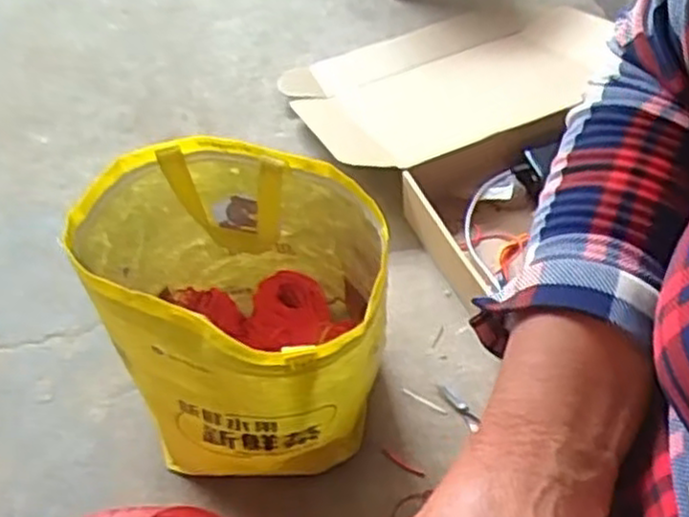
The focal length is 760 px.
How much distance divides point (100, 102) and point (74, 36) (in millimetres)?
193

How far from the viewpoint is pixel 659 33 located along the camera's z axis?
1.070ft

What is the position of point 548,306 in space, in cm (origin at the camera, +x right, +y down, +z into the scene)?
(7.9, 1.9, 29.4)

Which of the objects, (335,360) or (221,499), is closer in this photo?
(335,360)

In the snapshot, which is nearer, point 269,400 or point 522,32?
point 269,400

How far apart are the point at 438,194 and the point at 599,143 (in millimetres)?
565

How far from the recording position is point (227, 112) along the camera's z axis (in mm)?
1093

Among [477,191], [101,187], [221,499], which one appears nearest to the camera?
[101,187]

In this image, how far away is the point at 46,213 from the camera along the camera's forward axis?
1000 millimetres

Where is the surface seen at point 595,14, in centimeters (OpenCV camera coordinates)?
(35.7, -34.6, 108.6)

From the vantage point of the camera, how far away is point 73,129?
1.091 meters

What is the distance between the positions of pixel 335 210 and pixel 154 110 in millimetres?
532

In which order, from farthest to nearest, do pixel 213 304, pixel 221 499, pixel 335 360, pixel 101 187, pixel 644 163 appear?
pixel 213 304 → pixel 221 499 → pixel 101 187 → pixel 335 360 → pixel 644 163

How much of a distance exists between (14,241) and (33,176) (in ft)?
0.386

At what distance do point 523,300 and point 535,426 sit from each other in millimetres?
59

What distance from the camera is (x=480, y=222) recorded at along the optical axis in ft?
2.936

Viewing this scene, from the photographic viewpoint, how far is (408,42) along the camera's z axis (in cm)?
108.4

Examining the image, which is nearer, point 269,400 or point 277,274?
point 269,400

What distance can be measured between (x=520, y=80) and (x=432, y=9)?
0.619 feet

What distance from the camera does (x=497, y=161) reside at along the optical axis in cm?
90.4

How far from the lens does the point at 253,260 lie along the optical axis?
814 millimetres

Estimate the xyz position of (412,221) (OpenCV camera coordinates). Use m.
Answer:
(0.082, -0.044, 0.916)

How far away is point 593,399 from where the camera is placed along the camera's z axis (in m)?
0.276
